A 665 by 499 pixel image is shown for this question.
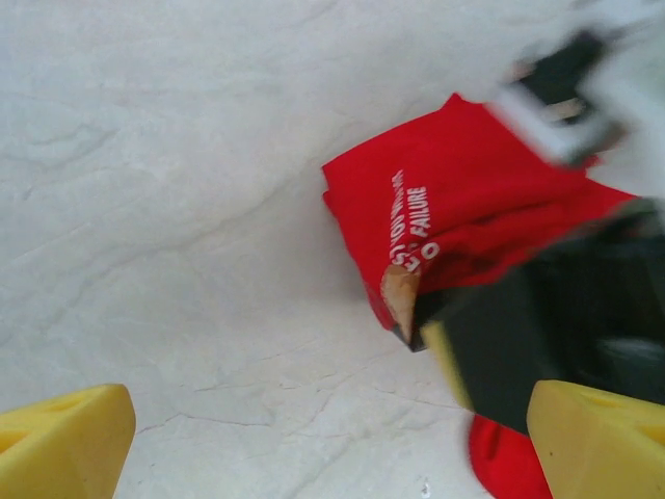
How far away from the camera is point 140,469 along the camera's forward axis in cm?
25.4

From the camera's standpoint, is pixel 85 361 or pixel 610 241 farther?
pixel 85 361

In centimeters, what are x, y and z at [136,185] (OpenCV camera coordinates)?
(-15.0, -5.1, 32.0)

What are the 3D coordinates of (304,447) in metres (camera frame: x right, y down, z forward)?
(-0.014, 0.125, 0.257)

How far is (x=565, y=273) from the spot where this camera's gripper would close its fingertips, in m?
0.075

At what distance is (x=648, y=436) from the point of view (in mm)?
68

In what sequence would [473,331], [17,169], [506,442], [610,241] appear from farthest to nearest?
1. [17,169]
2. [506,442]
3. [473,331]
4. [610,241]

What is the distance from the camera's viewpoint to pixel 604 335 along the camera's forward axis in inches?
4.21

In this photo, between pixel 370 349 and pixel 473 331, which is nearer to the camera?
pixel 473 331

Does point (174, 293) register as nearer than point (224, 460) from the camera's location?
No

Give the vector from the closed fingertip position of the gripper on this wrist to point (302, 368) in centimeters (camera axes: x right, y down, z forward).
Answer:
(-1.7, 4.3, 18.0)

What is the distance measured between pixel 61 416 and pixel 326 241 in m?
0.237

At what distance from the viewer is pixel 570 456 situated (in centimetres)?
7.9

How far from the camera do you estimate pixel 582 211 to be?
28.8 centimetres

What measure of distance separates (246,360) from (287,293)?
53mm

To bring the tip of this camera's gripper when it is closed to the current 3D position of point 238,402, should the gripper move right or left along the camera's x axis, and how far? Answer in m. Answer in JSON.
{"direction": "left", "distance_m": 0.059}

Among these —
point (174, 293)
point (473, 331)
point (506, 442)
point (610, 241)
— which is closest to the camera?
point (610, 241)

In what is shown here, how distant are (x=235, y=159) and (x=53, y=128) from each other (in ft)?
0.523

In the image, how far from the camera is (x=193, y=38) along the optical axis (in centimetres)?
36.8

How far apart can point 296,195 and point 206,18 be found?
20.5 cm

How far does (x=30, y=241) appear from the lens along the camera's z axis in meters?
0.305

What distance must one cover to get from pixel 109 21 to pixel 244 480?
40.8cm

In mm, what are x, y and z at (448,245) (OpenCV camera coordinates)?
(64, -3, 214)

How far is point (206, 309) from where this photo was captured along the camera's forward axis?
0.942 ft

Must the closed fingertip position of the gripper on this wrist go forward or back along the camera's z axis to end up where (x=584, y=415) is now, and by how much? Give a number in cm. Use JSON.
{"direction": "back", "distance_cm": 1.8}

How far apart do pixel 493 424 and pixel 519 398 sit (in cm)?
14.5

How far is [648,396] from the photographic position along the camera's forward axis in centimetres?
9.6
